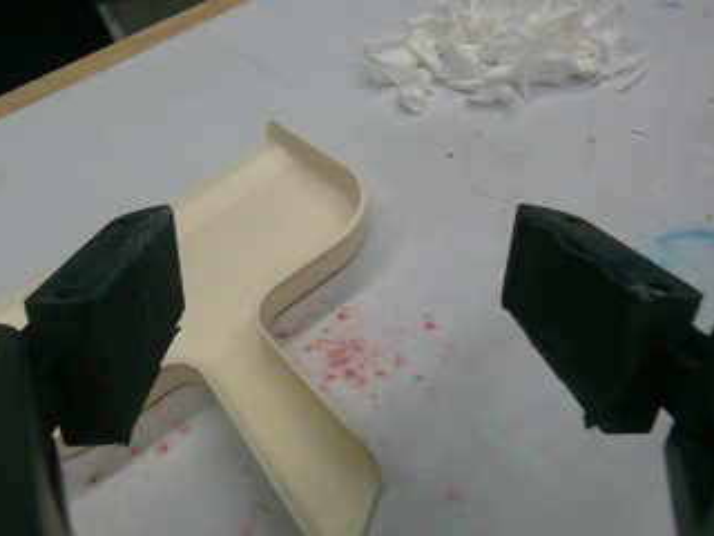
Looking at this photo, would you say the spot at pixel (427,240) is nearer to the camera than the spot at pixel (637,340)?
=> No.
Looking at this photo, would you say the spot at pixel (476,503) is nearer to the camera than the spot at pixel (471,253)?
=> Yes.
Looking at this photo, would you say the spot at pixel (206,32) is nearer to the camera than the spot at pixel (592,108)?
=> No.
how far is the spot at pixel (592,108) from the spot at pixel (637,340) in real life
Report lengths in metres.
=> Approx. 0.205 metres.
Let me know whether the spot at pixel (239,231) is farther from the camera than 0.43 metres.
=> No.
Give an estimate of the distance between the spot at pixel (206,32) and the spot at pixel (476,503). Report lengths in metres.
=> Approx. 0.379 metres.
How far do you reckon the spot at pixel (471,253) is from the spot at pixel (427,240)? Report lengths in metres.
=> Approx. 0.019 metres.
